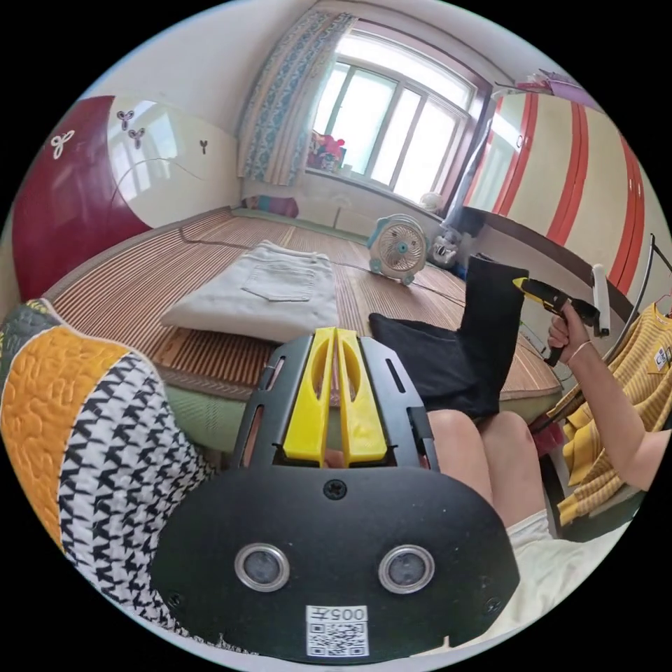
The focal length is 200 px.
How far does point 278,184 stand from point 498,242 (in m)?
2.213

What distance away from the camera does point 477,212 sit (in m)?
1.334

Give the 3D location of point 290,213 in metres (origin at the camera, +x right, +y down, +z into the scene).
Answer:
(-0.444, -1.205, 1.614)

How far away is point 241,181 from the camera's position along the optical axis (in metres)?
1.322

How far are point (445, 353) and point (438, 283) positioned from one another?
3.006ft

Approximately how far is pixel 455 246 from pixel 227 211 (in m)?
2.212

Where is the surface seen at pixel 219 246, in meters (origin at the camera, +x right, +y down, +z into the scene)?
(-0.550, -0.438, 0.757)

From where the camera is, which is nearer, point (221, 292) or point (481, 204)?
point (221, 292)

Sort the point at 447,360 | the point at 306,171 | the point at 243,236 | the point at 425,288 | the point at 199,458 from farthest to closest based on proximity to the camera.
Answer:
the point at 306,171 → the point at 425,288 → the point at 243,236 → the point at 447,360 → the point at 199,458

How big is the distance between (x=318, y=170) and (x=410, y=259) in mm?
1330

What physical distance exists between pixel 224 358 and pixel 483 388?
69.1cm

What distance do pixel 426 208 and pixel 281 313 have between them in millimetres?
2282

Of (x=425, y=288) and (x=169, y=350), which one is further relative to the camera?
(x=425, y=288)

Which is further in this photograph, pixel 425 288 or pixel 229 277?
pixel 425 288

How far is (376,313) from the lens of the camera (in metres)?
0.623

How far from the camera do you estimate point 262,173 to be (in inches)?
50.15

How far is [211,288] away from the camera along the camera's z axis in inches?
14.06

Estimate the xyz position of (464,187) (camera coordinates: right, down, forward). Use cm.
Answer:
(120.4, -144.5, 129.5)

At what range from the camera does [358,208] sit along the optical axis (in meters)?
1.668

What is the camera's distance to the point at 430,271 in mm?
1547

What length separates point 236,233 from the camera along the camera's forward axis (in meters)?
0.953

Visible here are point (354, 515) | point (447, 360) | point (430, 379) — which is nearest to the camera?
point (354, 515)

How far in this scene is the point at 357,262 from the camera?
104.9cm
